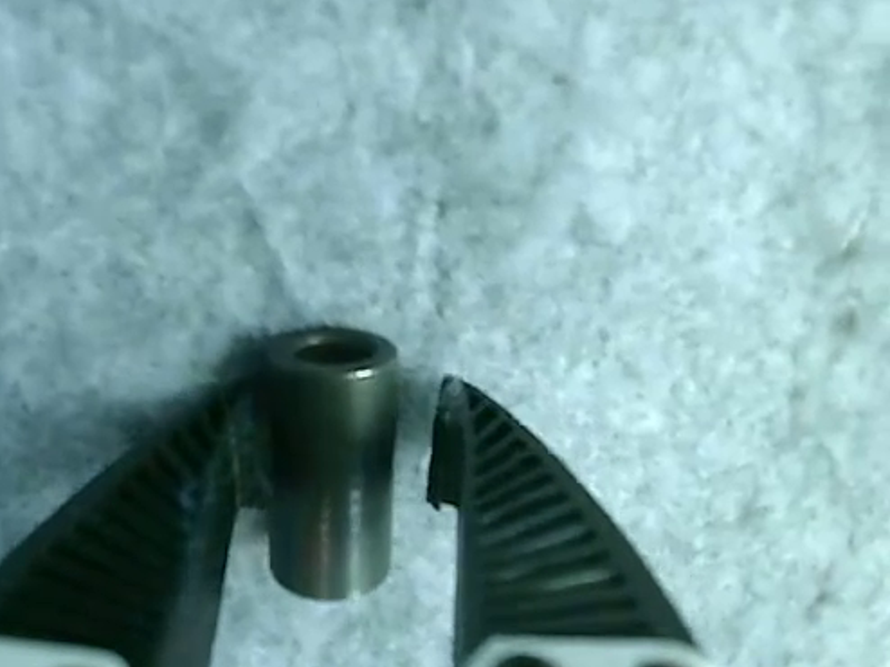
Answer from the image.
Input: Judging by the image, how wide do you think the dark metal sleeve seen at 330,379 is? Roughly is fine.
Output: approx. 17 mm
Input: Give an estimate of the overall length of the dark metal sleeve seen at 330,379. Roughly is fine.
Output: approx. 37 mm
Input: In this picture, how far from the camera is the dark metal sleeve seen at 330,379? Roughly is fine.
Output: approx. 104 mm
